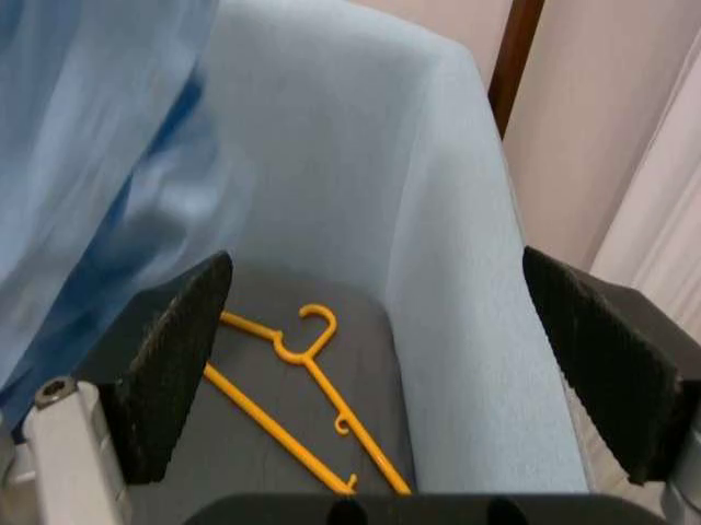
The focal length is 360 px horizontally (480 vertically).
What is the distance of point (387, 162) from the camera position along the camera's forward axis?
640mm

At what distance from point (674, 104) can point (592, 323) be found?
878 mm

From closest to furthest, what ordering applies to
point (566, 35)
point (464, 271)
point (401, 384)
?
point (464, 271) → point (401, 384) → point (566, 35)

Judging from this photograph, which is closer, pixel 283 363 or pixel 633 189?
pixel 283 363

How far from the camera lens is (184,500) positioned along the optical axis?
351 mm

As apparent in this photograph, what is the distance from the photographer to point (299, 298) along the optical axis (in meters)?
0.587

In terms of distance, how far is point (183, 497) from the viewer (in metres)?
0.353

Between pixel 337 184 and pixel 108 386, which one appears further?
pixel 337 184

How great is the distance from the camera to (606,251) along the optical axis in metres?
0.798

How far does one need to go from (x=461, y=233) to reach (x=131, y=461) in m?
0.394

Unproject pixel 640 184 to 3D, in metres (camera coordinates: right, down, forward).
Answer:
(0.622, -0.127, 0.739)

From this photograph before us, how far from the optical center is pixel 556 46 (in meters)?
0.714

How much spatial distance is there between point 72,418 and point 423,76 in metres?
0.620

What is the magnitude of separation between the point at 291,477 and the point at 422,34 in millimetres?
565

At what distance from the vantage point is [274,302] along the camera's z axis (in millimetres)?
569

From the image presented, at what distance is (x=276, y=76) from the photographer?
23.49 inches

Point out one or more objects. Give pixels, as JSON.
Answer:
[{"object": "yellow hanger", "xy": [289, 357]}]

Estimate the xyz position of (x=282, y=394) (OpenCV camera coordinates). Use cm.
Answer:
(-8.3, 12.5, 45.2)
